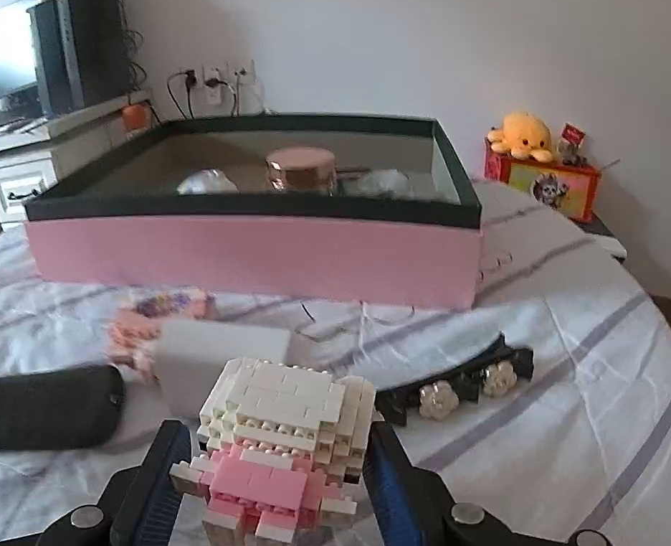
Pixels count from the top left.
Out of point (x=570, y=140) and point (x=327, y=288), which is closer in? point (x=327, y=288)
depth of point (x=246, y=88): approximately 1.300 m
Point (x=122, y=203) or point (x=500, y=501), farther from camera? point (x=122, y=203)
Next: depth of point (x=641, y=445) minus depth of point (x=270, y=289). approximately -0.095 m
